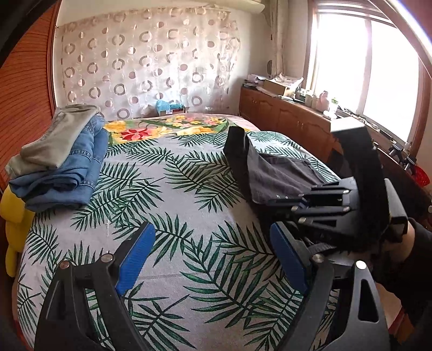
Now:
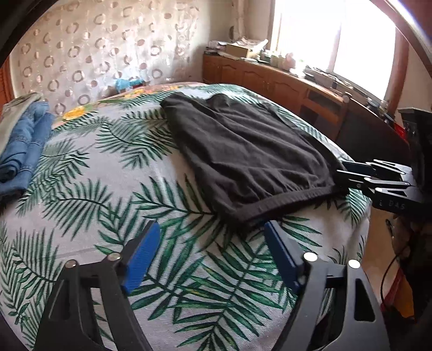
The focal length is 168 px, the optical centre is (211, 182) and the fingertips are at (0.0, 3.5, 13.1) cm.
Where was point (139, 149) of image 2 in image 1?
[211, 193]
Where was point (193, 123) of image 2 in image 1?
[258, 178]
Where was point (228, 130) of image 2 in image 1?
[284, 188]
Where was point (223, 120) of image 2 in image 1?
[279, 177]
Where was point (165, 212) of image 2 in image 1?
[240, 251]
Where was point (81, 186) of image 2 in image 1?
[158, 218]
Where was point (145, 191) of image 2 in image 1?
[223, 232]
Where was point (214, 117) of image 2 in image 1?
[273, 173]
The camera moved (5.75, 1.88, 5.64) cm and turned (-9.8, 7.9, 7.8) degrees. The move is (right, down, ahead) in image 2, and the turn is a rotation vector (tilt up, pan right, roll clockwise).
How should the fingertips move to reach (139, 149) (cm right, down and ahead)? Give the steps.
Same point in image 1: (211, 193)
Lens distortion: too large to triangulate
Depth: about 20.2 cm
Right of the camera: about -9.4 cm
Down from the camera: about -4.3 cm
Offset = (right, down, depth) - fingertips = (-9.4, -4.3, 20.2) - (0.0, 3.5, 13.1) = (-9.4, -7.8, 7.1) cm
Is that point where the fingertips would close? no
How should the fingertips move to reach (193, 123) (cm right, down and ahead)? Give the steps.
Same point in image 1: (258, 178)
Lens distortion: small
With the camera's turn undone = (258, 178) rotated by (9.8, -7.9, -7.8) degrees = (232, 145)
Parallax in x = 232 - 193 = 39 px
Pixels from centre = 232 - 211 = 21 px
Depth = (focal length * move right - pixels from centre * move ahead) / parallax = (168 * 5.75 - 21 * 5.64) / 39 = (966 - 118.44) / 39 = 847.56 / 39 = 21.7 cm
Right of the camera: about -2.4 cm
Down from the camera: about -8.0 cm
Offset = (right, down, depth) - fingertips = (-2.4, -8.0, 21.7) - (0.0, 3.5, 13.1) = (-2.4, -11.5, 8.6) cm
Is that point where the fingertips would close? no
